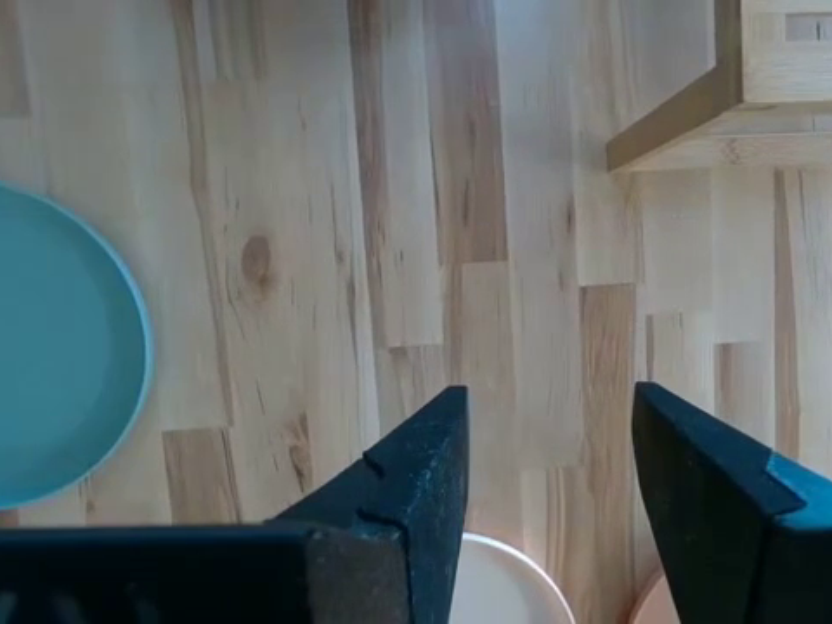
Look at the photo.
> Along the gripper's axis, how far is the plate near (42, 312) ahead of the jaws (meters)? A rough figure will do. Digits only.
0.21
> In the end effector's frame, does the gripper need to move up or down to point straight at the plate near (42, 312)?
down
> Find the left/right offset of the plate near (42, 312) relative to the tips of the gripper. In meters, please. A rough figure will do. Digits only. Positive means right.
-0.28
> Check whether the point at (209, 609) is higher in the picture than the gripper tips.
no
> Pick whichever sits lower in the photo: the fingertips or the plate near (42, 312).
the fingertips
